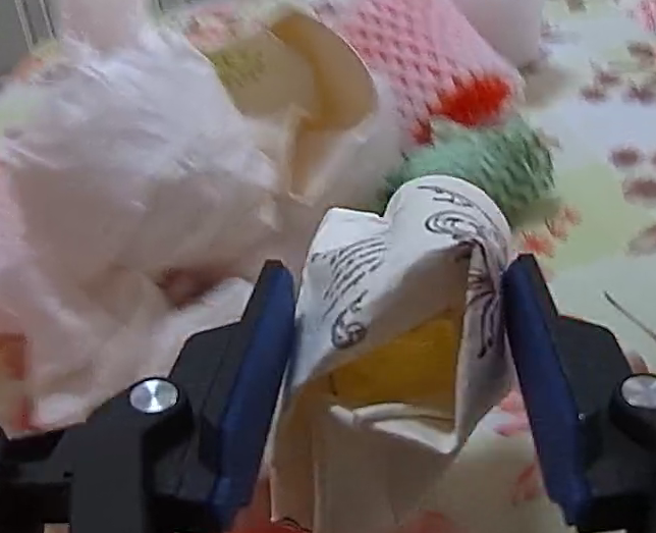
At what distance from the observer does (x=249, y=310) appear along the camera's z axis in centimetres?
10.9

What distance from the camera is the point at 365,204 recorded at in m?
0.226

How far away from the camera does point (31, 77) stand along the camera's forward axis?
0.478 metres

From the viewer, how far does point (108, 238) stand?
0.172m

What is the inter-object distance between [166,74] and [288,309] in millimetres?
98

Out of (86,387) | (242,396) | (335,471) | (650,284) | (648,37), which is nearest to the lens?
(242,396)

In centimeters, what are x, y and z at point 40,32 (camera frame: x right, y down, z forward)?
(-93.6, -68.6, 175.1)

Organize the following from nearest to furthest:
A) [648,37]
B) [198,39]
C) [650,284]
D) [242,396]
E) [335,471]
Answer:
[242,396] < [335,471] < [650,284] < [648,37] < [198,39]

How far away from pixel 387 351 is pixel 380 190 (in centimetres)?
12.7

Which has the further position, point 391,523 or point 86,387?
point 86,387

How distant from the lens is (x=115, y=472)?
0.072 metres

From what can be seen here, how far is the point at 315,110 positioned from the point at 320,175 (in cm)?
2.4

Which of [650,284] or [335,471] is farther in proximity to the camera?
[650,284]

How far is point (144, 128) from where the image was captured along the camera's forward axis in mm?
170

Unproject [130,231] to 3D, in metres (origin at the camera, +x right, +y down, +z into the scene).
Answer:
(-0.055, -0.008, 0.171)

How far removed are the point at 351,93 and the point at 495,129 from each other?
2.45 inches

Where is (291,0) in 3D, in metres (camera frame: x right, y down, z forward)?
(-0.035, -0.229, 0.513)

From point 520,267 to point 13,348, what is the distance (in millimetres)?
207

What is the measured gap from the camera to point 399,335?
109 millimetres

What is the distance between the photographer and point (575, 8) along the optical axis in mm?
405

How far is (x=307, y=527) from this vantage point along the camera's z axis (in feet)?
0.403

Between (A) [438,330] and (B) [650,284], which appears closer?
(A) [438,330]

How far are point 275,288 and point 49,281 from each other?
0.095m
